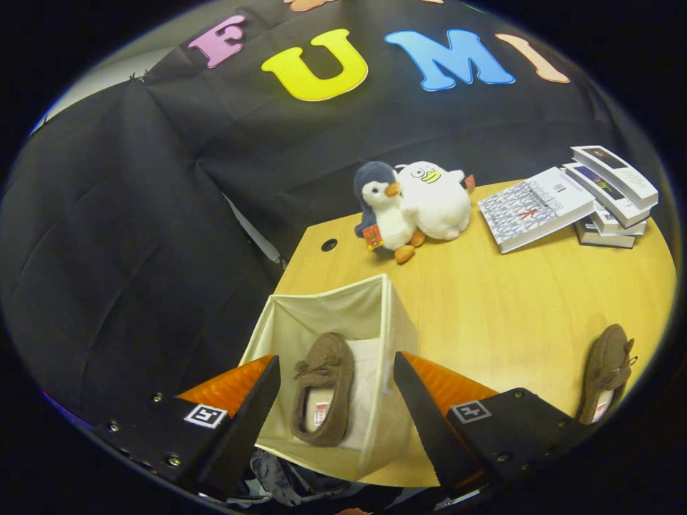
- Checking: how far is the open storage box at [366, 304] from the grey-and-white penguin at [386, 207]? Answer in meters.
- 0.255 meters.
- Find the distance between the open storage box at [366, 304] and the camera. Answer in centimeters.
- 30.2 centimeters.
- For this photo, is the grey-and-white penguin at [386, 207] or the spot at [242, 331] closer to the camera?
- The grey-and-white penguin at [386, 207].
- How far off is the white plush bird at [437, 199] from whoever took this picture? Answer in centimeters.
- 43.9 centimeters.
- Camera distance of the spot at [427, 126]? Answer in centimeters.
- 60.2 centimeters.
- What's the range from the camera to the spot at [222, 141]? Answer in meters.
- 0.752 meters.
